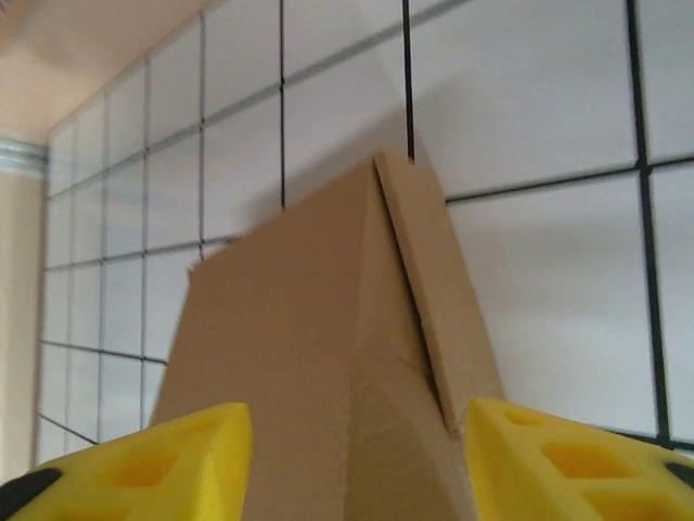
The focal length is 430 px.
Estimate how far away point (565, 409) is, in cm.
17.2
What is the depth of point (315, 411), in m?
0.14
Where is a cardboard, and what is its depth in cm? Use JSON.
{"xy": [321, 322], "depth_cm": 15.5}
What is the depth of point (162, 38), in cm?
39.9
